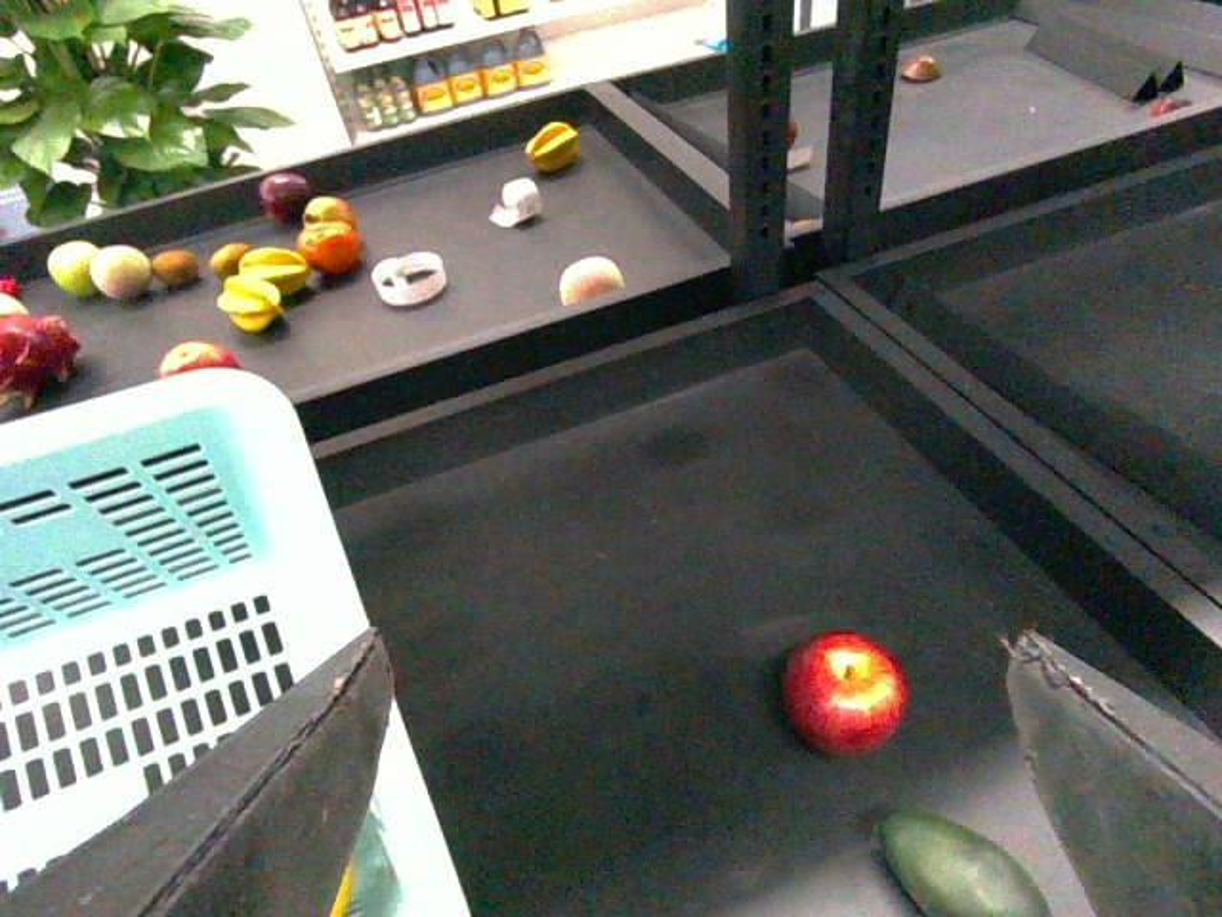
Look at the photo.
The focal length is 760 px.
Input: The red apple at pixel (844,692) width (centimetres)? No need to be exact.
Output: Just about 8 centimetres.
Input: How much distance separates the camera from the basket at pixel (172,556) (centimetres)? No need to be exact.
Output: It's about 40 centimetres away.
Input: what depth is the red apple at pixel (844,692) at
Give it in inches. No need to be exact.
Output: It's about 19 inches away.
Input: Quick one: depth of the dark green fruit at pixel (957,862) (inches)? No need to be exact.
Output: The dark green fruit at pixel (957,862) sits about 17 inches away.
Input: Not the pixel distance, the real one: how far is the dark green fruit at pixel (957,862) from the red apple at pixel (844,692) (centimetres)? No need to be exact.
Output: Somewhere around 11 centimetres.
